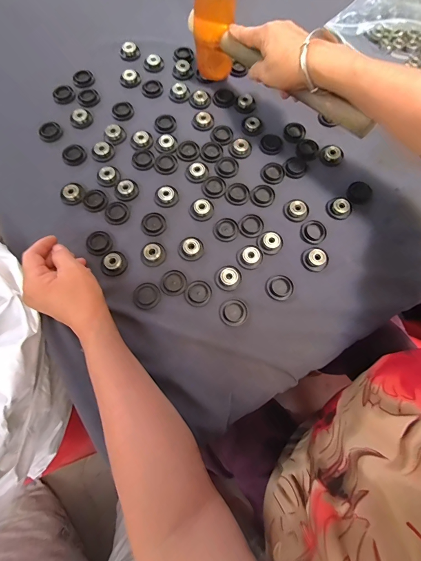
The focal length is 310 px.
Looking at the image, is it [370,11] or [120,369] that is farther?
[370,11]

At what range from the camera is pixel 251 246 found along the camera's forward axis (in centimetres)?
40.1

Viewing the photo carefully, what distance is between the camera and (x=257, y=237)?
407mm

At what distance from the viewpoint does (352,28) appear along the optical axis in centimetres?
49.0

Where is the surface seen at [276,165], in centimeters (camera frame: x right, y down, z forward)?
(9.4, -16.4, 43.8)

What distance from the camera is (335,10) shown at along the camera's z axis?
0.553 metres

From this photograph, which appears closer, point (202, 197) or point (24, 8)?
point (202, 197)

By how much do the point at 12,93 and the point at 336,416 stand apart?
2.168ft

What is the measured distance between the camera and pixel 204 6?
0.396m

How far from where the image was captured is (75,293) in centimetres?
32.3

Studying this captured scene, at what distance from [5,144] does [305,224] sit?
0.459 meters

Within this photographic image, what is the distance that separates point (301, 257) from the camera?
0.401 m

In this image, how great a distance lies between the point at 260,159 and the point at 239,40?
0.479ft

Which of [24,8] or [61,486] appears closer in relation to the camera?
[24,8]

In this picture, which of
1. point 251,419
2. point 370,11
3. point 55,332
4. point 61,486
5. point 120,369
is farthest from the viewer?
point 61,486

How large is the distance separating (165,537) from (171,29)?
68.6cm

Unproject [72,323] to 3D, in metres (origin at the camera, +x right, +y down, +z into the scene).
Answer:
(-0.147, 0.046, 0.328)

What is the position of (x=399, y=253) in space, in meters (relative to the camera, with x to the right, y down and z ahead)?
(0.248, -0.036, 0.403)

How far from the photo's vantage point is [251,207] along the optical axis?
16.55 inches

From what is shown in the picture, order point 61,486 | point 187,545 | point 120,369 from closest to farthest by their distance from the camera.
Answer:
point 187,545 → point 120,369 → point 61,486

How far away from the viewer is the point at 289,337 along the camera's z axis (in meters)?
0.370

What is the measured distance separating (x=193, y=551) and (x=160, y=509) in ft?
0.129

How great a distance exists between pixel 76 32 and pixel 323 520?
745mm
